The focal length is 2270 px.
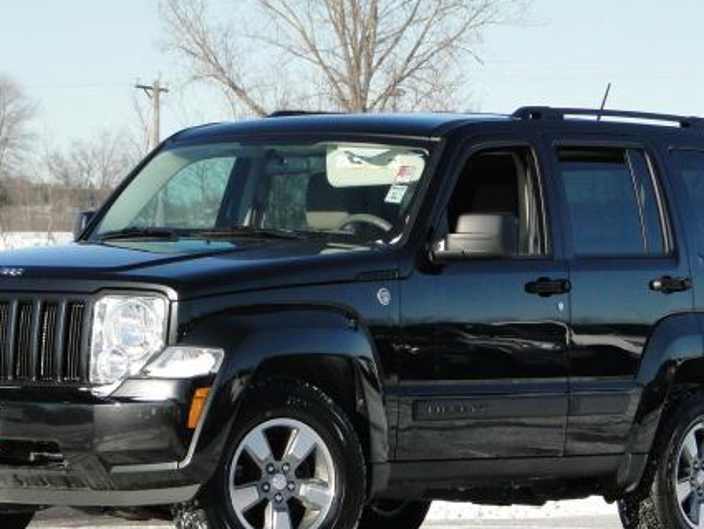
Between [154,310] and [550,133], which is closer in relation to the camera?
[154,310]

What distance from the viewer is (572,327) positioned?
1002 cm

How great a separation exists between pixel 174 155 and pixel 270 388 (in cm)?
212

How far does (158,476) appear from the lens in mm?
8502

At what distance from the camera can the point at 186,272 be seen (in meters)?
8.75

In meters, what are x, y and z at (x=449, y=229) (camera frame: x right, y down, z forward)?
(0.42, -0.15, 9.71)

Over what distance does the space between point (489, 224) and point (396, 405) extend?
87 cm

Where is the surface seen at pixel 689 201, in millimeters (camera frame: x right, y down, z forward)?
(1637, -305, 11035)

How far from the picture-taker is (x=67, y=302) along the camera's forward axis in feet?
28.9

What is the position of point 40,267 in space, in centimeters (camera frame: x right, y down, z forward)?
(-123, 1, 898)

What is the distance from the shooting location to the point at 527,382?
32.2 ft

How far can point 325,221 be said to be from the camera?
31.7ft

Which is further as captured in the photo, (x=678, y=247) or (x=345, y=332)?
(x=678, y=247)

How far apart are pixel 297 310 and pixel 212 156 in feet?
5.60

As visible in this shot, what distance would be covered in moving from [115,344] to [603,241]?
2759 mm

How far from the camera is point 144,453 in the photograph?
8495 millimetres

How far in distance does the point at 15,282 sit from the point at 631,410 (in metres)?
3.02

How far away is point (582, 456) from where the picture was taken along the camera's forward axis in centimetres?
1013

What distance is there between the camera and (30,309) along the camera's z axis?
889 cm

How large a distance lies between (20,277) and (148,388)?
0.80 m
